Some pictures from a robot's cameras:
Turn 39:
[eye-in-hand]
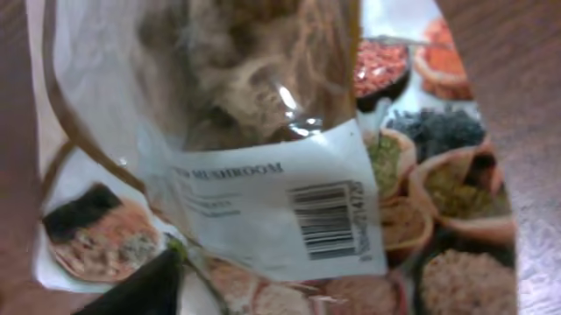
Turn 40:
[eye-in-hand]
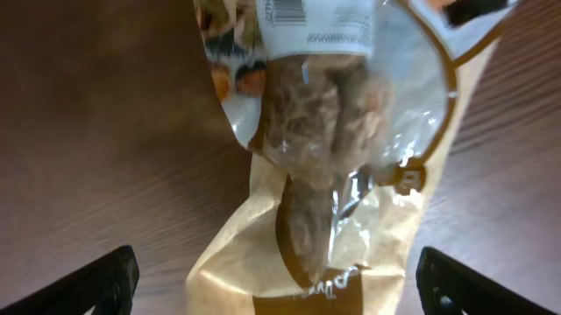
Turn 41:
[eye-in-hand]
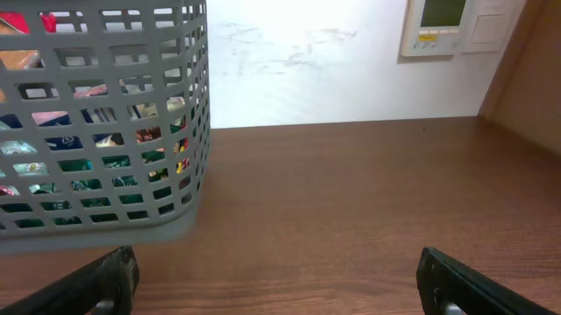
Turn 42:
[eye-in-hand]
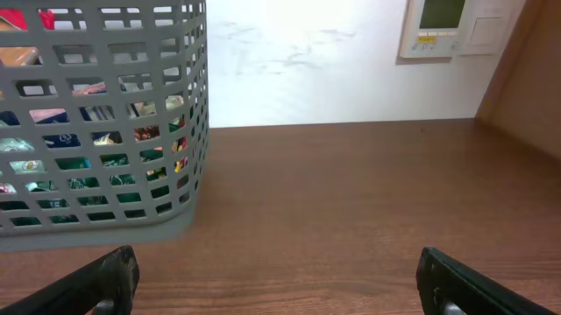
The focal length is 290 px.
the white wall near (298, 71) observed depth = 0.57 metres.
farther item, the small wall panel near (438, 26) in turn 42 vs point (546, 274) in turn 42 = The small wall panel near (438, 26) in turn 42.
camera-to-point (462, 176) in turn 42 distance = 0.45 metres.
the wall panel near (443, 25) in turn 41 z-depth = 0.55 metres.
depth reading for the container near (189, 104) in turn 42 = 0.28 metres.
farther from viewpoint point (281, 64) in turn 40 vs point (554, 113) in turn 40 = Point (554, 113) in turn 40.
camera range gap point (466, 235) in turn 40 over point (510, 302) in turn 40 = 0.12 metres.
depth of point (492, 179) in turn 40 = 0.17 metres.
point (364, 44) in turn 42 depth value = 0.56 metres.
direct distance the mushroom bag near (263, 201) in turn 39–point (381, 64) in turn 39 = 0.04 metres.
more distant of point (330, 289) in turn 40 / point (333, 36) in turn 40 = Point (330, 289) in turn 40.
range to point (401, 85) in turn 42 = 0.61 metres.
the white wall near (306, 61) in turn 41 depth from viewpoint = 0.56 metres.
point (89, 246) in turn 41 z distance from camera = 0.32 metres.
